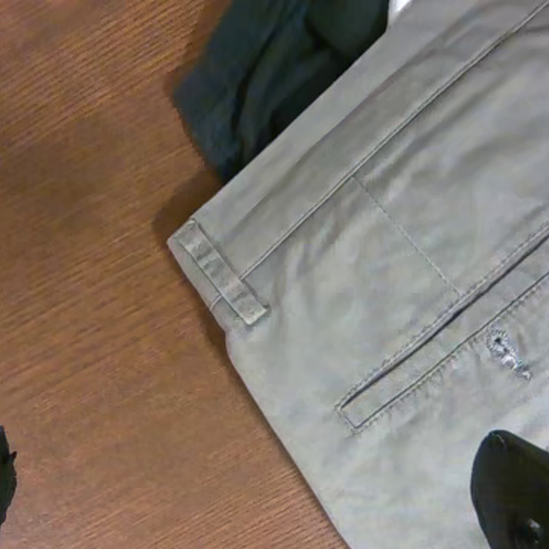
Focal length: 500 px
| lateral correction for the trousers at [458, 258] | Right by 8.8 cm. |
| gripper aim correction toward the black garment at [285, 44] | Right by 1.8 cm and up by 7.2 cm. |
| the trousers depth | 20.2 cm. |
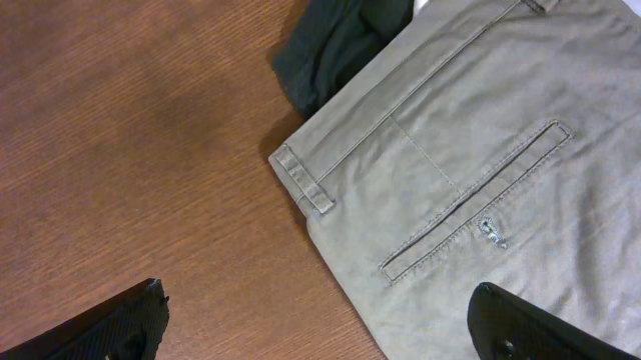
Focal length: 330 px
| lateral correction for the trousers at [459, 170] | Right by 8.8 cm. |
| gripper aim correction toward the black garment at [346, 28] | Right by 1.8 cm and up by 7.3 cm. |
| the trousers depth | 20.3 cm. |
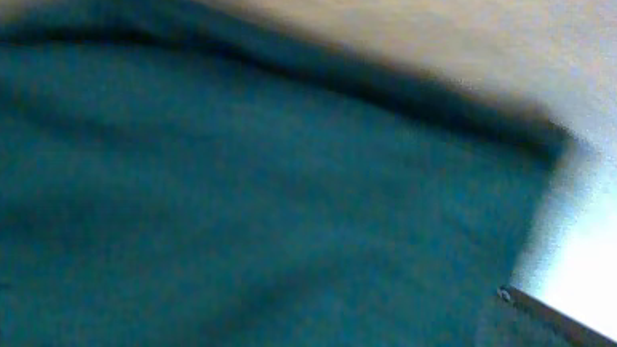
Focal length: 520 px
| the dark green cloth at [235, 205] depth | 24.0 cm. |
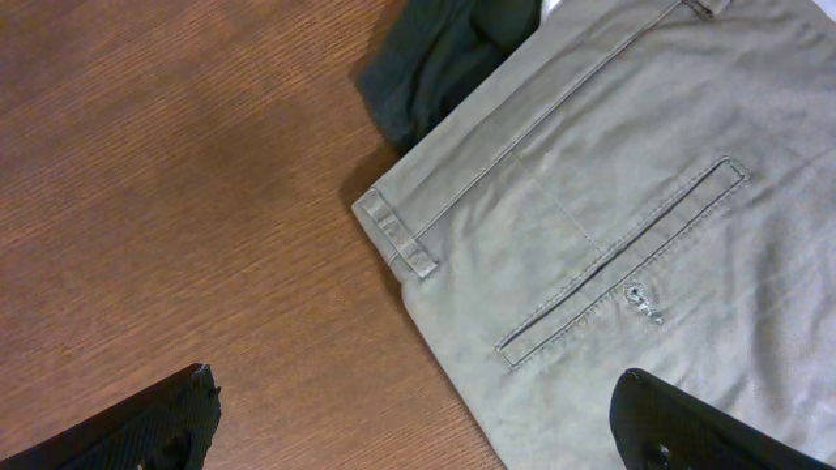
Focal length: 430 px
| the black garment at [453, 37] depth | 22.3 cm. |
